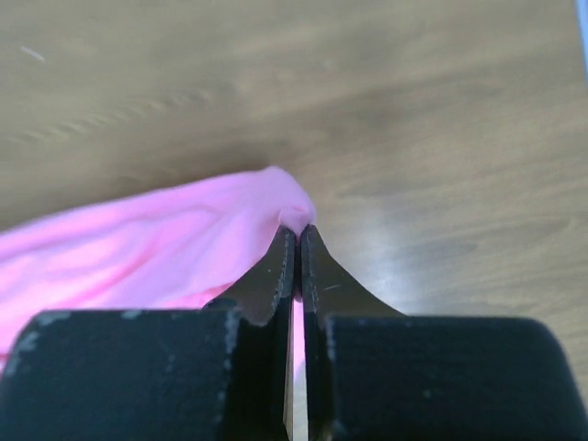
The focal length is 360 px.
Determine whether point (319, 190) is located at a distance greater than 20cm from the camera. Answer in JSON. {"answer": true}
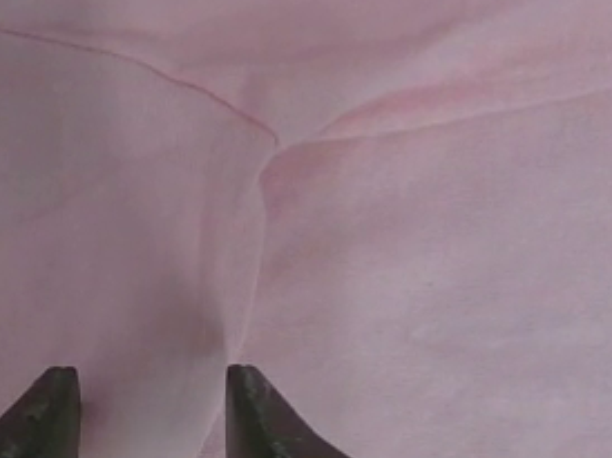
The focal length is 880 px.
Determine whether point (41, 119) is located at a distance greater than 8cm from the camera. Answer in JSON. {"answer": true}
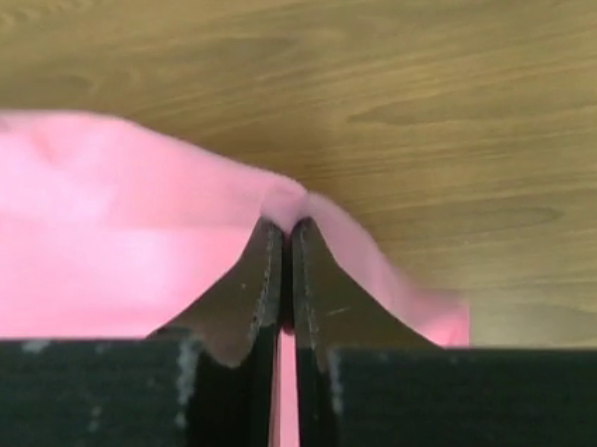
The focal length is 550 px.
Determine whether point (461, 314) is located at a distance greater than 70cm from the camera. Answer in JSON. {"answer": false}
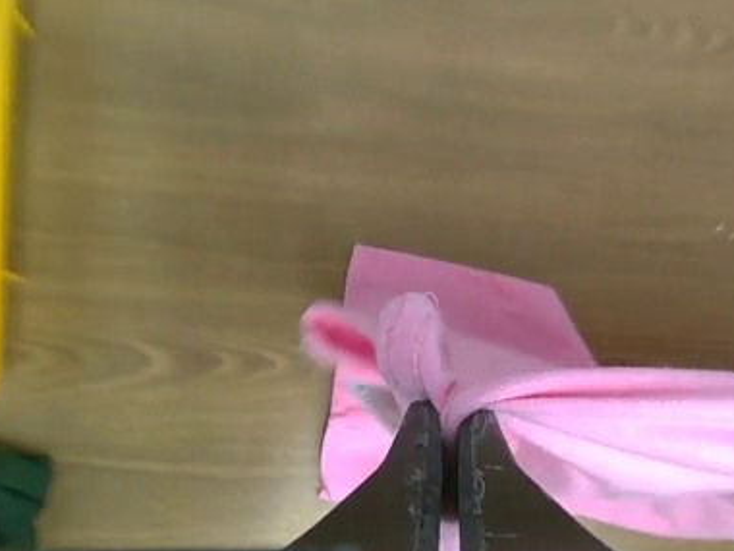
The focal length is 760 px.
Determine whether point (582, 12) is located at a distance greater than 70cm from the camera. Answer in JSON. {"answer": false}
